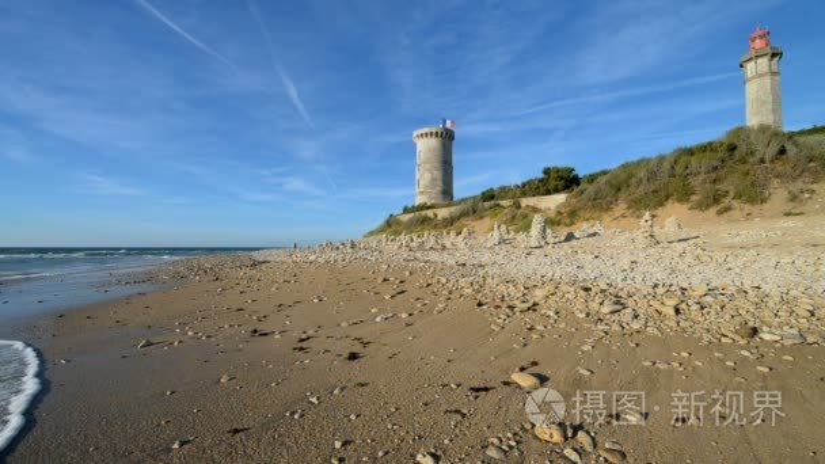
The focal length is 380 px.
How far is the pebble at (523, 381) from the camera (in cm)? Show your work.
Opposite edges: (510, 375), (540, 385)
Physical size ≈ 30.1 cm
Apparent size = √((540 - 510)² + (385 - 375)²) = 32 px
Distance = focal length × physical size / apparent size = 380 × 30.1 / 32 = 357.4 cm
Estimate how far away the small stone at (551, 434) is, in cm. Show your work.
Opposite edges: (533, 432), (565, 433)
Physical size ≈ 23.1 cm
Apparent size = √((565 - 533)² + (433 - 432)²) = 32 px
Distance = focal length × physical size / apparent size = 380 × 23.1 / 32 = 274.3 cm
